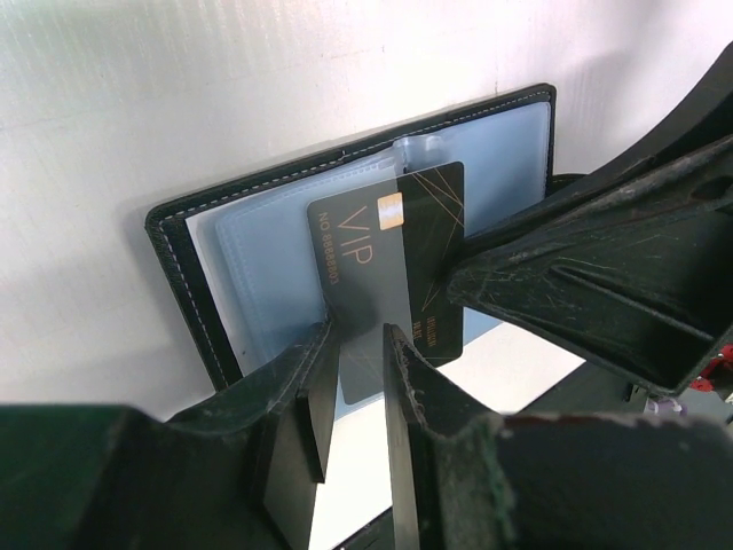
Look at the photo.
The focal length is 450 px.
[request] Panning which way, right or left, would bring the wallet at (233, 245) through the centre of the view before it exits?
a: left
b: right
[reply] a: left
[request] If the black VIP card at (385, 235) and the wallet at (233, 245) swapped places, would the black VIP card at (385, 235) end up farther left in the picture?
a: no
b: yes
[reply] b: yes
